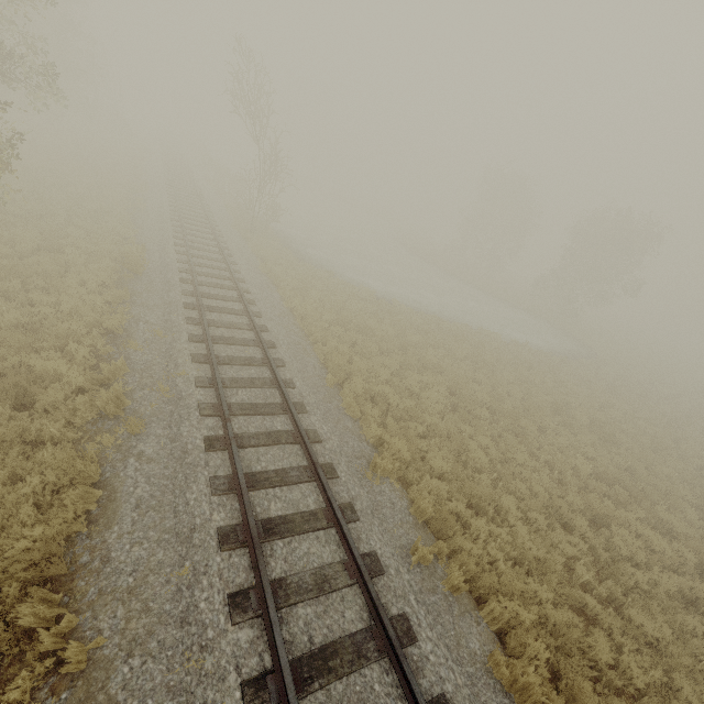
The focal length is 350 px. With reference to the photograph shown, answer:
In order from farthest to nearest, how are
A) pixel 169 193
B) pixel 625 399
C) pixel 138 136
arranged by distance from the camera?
pixel 138 136, pixel 169 193, pixel 625 399

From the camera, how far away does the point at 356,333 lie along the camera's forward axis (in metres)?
15.7

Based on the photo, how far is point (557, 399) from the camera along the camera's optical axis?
1675 centimetres

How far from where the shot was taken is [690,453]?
16.4 meters

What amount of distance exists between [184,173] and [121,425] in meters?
31.1

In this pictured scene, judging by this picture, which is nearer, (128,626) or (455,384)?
(128,626)

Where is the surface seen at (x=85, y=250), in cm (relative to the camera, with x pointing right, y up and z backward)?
(-955, 364, -1260)

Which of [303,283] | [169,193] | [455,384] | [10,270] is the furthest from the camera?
[169,193]

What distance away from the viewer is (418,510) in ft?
24.7

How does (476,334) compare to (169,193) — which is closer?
(476,334)

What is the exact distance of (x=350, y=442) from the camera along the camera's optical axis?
863 centimetres

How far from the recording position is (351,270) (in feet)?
84.5

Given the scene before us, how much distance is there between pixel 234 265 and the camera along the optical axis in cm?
1587

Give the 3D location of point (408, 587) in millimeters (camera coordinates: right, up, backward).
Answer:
(947, -3946, -5887)

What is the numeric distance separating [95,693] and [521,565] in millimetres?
7777

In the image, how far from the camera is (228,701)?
13.0 feet

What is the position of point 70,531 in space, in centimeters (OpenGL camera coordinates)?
(-414, -265, -518)

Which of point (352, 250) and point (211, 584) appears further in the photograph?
point (352, 250)

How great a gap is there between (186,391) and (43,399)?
2.61 meters
